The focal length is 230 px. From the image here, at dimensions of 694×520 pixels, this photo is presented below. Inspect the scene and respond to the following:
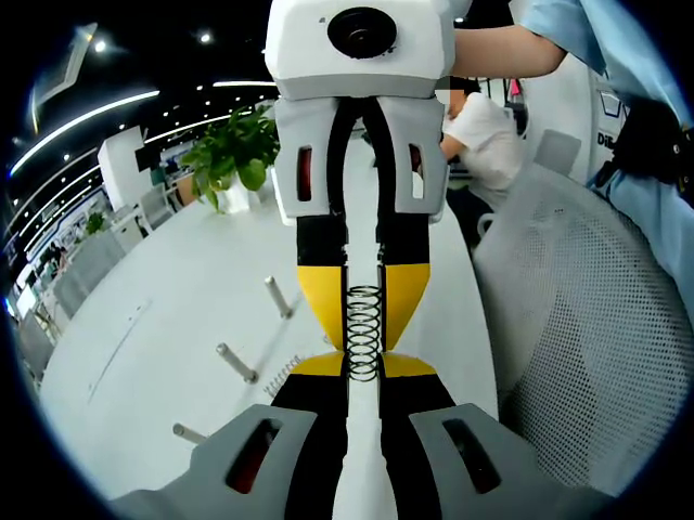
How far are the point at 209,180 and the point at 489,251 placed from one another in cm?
68.8

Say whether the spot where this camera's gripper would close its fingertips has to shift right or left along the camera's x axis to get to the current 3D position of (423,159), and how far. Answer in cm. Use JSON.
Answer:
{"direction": "right", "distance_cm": 2.7}

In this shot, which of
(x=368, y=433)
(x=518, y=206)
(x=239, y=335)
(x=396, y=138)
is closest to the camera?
(x=396, y=138)

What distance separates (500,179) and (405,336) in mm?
809

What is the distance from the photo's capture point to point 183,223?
0.70 metres

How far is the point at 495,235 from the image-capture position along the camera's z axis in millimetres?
261

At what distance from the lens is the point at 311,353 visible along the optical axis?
0.708ft

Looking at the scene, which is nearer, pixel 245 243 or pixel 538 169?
pixel 538 169

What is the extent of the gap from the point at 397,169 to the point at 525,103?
6.597ft

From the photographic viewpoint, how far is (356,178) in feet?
2.29

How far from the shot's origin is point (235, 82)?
377.6cm

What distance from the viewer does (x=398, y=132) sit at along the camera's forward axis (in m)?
0.09

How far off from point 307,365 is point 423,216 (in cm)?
8.3

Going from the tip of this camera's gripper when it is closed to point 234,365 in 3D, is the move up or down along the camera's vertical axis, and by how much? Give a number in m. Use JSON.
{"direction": "down", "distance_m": 0.045}

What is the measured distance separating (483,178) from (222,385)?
98.1 centimetres

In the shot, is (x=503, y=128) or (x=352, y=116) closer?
(x=352, y=116)

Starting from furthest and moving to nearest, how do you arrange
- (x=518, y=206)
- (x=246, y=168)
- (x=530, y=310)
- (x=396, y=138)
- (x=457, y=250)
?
1. (x=246, y=168)
2. (x=457, y=250)
3. (x=518, y=206)
4. (x=530, y=310)
5. (x=396, y=138)

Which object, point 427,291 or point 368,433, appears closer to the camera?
point 368,433

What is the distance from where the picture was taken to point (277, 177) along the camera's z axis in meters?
0.10

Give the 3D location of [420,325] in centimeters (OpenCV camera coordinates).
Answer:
(6.7, 7.5, 22.5)

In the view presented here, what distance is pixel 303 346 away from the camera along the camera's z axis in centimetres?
22.5

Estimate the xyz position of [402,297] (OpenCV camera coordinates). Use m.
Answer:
(0.021, 0.019, 0.098)

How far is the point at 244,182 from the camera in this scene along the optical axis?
1.724ft

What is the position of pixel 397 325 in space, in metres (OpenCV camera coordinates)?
(0.019, 0.033, 0.101)

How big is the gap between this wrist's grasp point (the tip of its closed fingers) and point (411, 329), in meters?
0.12

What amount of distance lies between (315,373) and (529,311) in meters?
0.21

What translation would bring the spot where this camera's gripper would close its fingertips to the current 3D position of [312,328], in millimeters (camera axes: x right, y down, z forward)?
(-52, 25, 128)
